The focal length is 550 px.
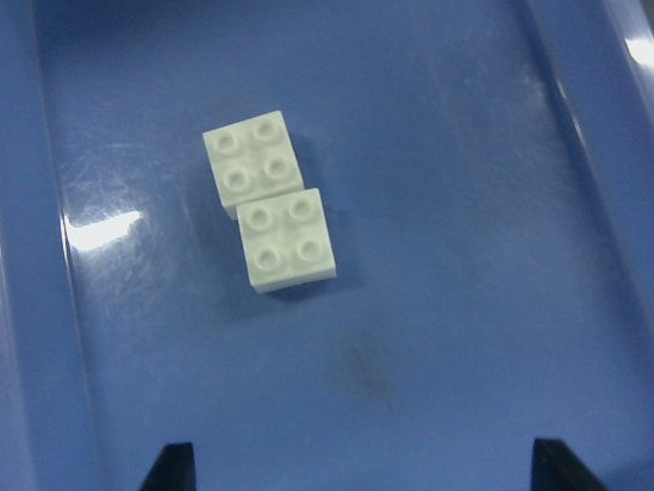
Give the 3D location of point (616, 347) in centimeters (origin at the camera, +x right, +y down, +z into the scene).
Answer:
(11.0, 3.9, 20.8)

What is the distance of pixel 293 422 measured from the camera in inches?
8.11

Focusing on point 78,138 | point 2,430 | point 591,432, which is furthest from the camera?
point 78,138

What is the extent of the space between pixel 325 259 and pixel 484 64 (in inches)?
4.45

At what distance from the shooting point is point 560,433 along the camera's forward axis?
0.202 meters

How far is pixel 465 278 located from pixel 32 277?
165 mm

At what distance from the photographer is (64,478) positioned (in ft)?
0.631

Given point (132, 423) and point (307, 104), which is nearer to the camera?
point (132, 423)

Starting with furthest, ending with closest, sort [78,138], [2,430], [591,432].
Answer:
1. [78,138]
2. [591,432]
3. [2,430]

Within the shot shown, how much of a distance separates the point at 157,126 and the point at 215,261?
0.065 meters

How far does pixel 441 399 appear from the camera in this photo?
206mm

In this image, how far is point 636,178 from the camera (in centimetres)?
21.1

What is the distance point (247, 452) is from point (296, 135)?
12.8 cm

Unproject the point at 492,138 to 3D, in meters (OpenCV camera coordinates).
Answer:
(0.068, -0.044, 0.228)

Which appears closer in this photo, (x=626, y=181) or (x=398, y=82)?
(x=626, y=181)

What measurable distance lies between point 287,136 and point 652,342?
15.9 cm

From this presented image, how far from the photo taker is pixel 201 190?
22.8 cm

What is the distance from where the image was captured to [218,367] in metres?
0.211

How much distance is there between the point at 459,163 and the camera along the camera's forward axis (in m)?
0.226

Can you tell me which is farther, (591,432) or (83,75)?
(83,75)

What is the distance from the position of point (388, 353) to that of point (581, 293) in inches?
3.08

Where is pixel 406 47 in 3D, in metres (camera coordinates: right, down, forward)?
(0.035, -0.086, 0.239)

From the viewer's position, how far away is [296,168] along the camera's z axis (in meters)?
0.208
